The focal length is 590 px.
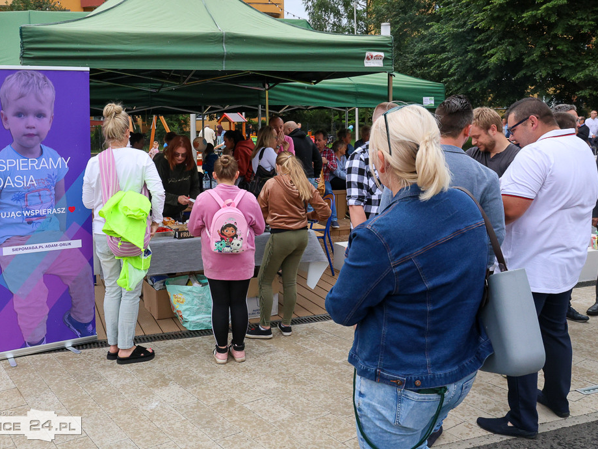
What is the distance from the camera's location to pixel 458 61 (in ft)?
85.1

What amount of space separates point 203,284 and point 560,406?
298 centimetres

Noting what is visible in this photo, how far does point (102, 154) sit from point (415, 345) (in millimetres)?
3083

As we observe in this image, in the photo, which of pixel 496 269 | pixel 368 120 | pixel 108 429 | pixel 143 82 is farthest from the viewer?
pixel 368 120

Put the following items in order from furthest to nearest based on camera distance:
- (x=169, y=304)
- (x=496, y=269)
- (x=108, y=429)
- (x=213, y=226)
(x=169, y=304) > (x=213, y=226) > (x=108, y=429) > (x=496, y=269)

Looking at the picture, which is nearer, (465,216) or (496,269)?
(465,216)

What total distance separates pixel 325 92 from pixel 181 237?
4.49 metres

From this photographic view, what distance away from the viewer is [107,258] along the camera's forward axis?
13.9ft

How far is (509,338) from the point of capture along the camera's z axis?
186 cm

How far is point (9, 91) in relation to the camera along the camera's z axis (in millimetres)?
4109

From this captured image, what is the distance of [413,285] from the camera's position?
1682 millimetres

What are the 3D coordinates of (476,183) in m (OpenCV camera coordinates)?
(0.83, -0.19, 2.76)

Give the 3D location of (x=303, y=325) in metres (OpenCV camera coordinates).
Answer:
(0.04, 0.90, 5.25)

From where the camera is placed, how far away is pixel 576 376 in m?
4.21

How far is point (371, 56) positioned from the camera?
5.42 meters

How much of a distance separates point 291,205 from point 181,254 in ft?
3.60

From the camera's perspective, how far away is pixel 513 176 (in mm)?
3246

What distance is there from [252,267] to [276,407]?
115 centimetres

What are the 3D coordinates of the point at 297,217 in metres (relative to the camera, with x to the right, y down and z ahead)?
(-0.01, -0.06, 4.75)

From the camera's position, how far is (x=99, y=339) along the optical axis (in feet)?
15.9

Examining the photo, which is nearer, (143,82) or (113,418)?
(113,418)

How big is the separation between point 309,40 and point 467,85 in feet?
75.6
